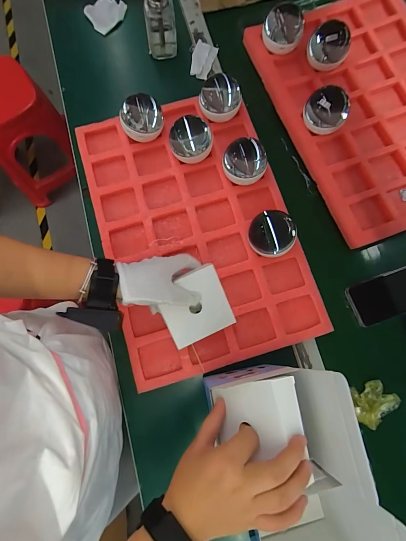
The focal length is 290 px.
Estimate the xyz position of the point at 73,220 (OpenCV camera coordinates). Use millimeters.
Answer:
(-626, -241, 1373)

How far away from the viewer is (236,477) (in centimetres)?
25.7

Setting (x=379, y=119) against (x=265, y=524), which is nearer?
(x=265, y=524)

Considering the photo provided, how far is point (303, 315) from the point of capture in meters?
0.48

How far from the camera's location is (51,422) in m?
0.26

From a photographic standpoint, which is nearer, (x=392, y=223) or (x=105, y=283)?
(x=105, y=283)

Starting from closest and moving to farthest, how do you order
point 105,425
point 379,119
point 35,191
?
point 105,425 → point 379,119 → point 35,191

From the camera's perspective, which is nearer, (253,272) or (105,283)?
(105,283)

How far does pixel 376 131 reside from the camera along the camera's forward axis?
1.844 ft

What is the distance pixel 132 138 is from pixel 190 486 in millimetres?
527

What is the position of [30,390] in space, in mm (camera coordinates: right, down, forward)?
(-159, 110, 262)

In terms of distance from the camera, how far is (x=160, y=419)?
0.63m

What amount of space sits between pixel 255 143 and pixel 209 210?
0.14m

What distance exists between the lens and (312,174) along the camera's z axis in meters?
0.54

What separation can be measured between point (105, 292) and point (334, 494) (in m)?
0.44

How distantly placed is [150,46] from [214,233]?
1.423 feet

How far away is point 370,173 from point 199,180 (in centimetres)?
31.5

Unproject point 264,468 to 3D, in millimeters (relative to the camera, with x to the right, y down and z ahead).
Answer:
(56, 178, 257)

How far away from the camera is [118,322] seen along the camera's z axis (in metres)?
0.38

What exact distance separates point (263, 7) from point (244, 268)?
0.68m

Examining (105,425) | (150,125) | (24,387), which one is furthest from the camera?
(150,125)

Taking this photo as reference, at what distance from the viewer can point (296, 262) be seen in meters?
0.50

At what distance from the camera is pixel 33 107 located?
1010 millimetres
